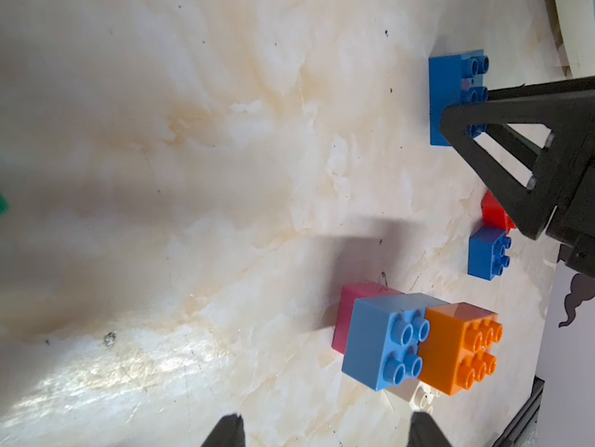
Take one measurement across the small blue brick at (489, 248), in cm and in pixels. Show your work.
Physical size ≈ 4.0 cm
Edge pixels: (487, 279), (491, 227)
Size in the image = √((491 − 487)² + (279 − 227)²) = 52 px
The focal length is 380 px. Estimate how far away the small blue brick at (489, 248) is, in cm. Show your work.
Distance from the camera = focal length × physical size ÷ size in the image = 380 × 4.0 ÷ 52 = 29.2 cm
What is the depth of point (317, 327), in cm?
17.9
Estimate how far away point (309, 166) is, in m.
0.157
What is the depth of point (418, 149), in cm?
22.3
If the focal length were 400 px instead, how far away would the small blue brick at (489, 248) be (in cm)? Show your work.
Distance from the camera = focal length × physical size ÷ size in the image = 400 × 4.0 ÷ 52 = 30.8 cm
